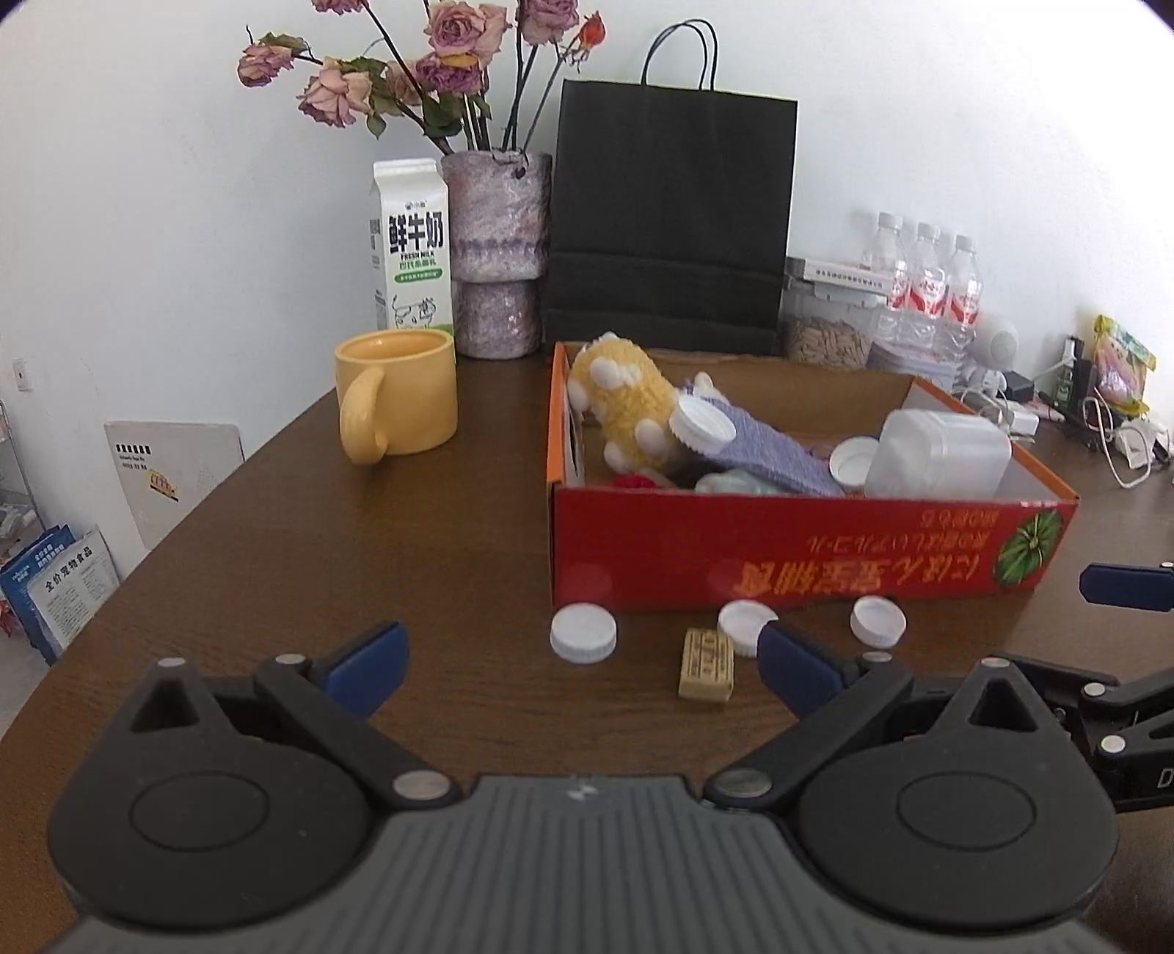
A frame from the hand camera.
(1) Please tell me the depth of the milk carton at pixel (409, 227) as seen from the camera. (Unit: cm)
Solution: 49.0cm
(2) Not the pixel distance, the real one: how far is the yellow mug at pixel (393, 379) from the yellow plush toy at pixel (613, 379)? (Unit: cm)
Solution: 15.5cm
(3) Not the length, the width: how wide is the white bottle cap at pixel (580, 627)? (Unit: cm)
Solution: 2.9cm
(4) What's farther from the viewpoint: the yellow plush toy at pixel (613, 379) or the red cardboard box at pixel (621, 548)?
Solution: the yellow plush toy
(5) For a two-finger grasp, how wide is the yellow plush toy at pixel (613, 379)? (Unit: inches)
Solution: 2.1in
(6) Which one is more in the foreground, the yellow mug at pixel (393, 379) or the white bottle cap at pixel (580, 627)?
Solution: the white bottle cap
